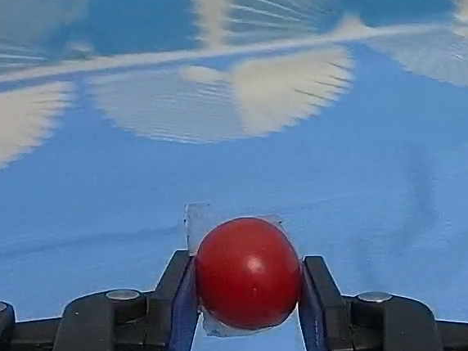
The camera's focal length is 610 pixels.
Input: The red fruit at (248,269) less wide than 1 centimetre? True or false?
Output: False
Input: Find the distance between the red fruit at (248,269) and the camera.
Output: 0.129 metres
